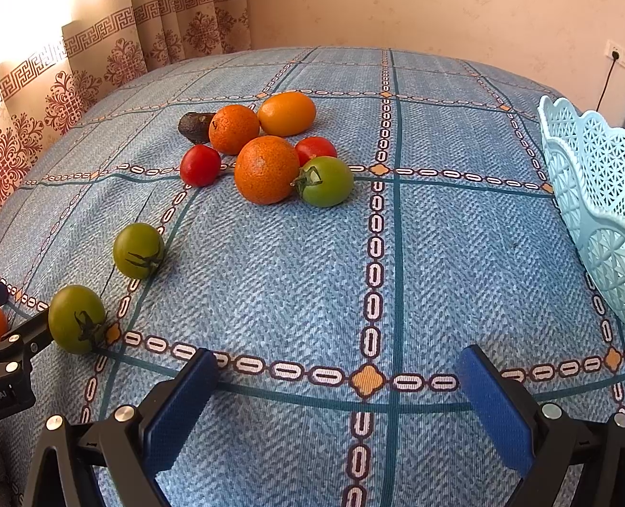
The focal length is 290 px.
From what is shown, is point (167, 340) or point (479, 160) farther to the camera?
point (479, 160)

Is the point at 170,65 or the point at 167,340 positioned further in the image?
the point at 170,65

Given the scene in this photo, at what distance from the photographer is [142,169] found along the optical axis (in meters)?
0.20

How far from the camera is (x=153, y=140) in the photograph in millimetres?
227

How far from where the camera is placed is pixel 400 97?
24.7 centimetres

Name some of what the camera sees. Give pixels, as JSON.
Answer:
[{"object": "wall socket", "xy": [624, 55]}]

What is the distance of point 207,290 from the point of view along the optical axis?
0.435 ft

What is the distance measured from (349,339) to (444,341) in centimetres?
3.9

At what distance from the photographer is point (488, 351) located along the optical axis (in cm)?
10.0

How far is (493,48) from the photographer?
73.5 centimetres

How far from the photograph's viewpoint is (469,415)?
3.40 inches

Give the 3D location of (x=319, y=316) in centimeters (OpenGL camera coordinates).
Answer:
(0.3, -2.6, -12.0)

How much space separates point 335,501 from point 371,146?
204 mm

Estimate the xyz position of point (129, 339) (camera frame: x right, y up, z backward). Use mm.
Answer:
(-90, -40, -118)

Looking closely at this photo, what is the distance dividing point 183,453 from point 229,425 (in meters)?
0.02

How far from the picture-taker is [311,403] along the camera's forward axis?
9.7cm

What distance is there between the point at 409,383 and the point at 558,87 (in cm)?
135.6

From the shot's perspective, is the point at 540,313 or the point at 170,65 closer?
the point at 540,313
